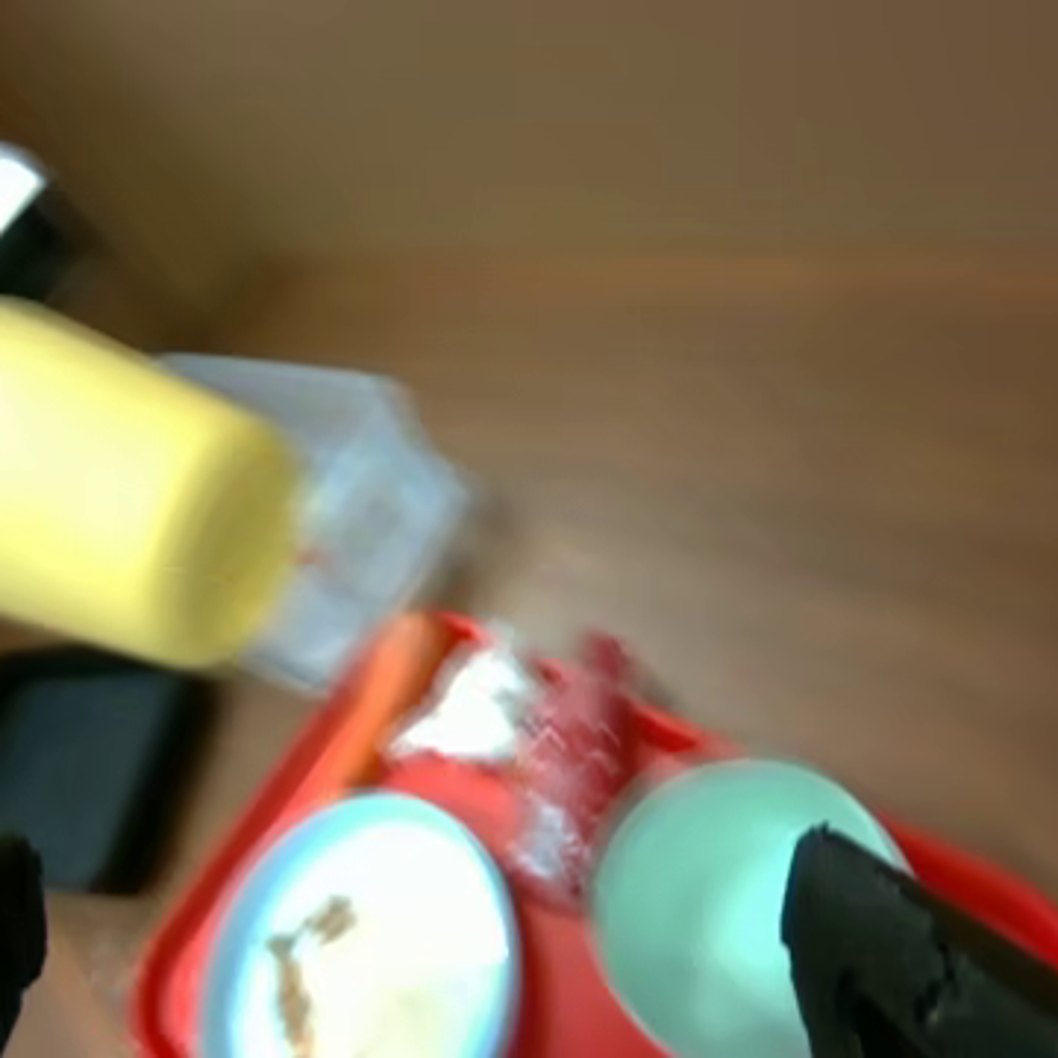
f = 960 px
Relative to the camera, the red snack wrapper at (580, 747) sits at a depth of 46.3 centimeters.
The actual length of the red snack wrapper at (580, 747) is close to 12.6 centimeters.
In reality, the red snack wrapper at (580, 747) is 5.3 centimeters wide.
